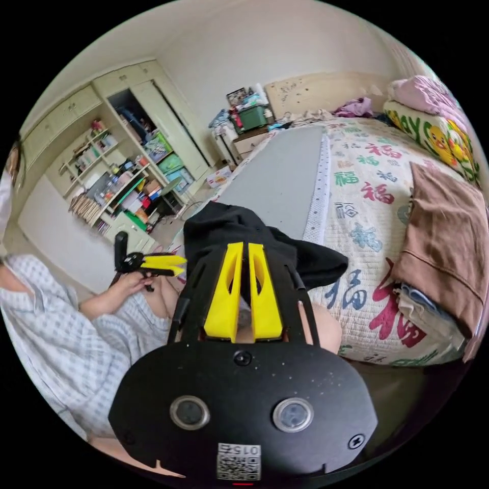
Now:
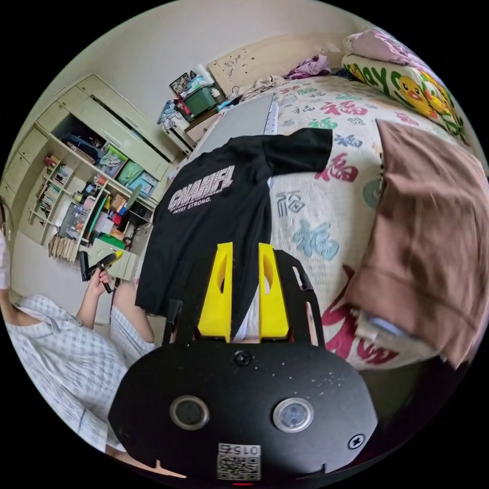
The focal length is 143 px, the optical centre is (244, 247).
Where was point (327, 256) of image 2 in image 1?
[375, 249]
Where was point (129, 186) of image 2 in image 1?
[167, 176]
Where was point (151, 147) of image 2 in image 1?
[196, 147]
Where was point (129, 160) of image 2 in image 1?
[173, 153]
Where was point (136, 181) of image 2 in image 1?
[175, 174]
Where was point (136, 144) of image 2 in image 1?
[183, 140]
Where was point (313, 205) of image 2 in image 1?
[364, 214]
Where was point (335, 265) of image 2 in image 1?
[381, 256]
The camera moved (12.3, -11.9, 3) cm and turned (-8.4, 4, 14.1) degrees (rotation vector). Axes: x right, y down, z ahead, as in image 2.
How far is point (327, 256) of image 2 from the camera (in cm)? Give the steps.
Same point in image 1: (375, 249)
Lens distortion: too large to triangulate
Estimated depth ≈ 22.8 cm
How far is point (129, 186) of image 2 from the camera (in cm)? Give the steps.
Same point in image 1: (167, 176)
Lens distortion: too large to triangulate
Estimated depth ≈ 170.2 cm
